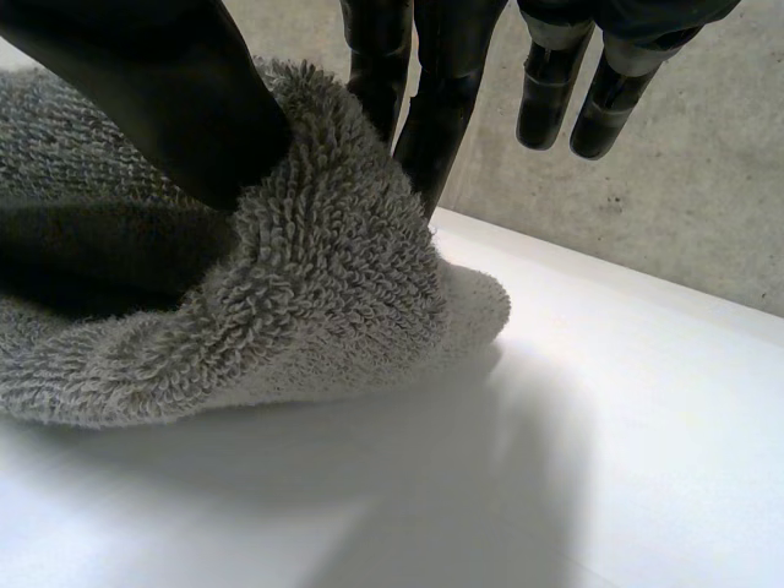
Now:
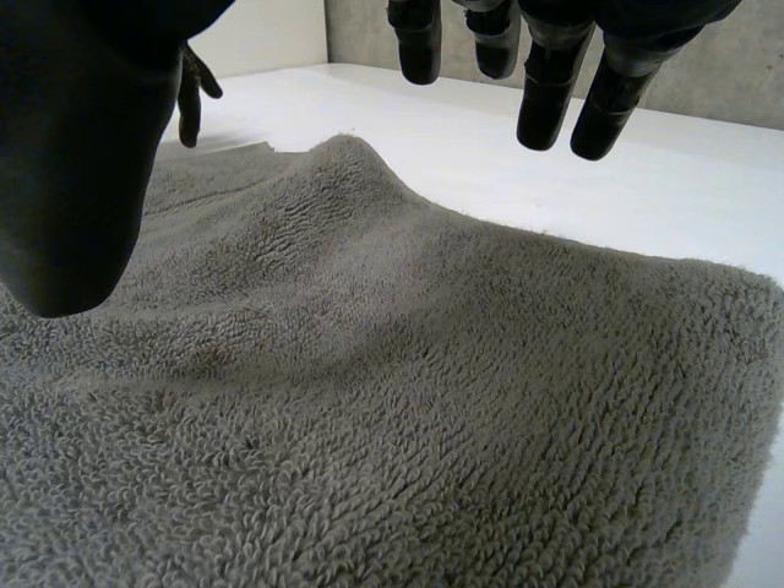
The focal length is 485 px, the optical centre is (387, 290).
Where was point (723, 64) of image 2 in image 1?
[505, 186]
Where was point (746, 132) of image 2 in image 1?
[519, 238]
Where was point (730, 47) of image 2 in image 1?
[509, 175]
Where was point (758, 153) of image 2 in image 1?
[525, 251]
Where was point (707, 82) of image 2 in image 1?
[495, 198]
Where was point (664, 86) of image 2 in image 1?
[466, 196]
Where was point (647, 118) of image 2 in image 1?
[453, 217]
